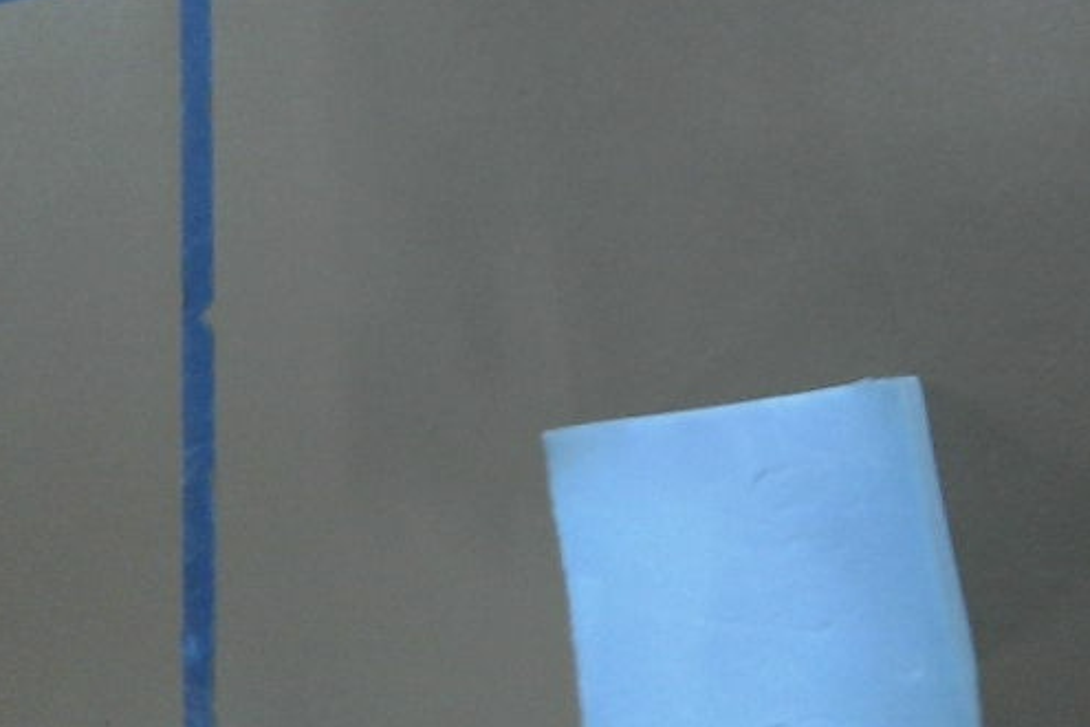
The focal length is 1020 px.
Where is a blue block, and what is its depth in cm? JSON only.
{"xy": [767, 611], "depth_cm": 16.0}
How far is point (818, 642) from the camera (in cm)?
15.8
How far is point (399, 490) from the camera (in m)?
0.243
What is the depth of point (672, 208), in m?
0.233
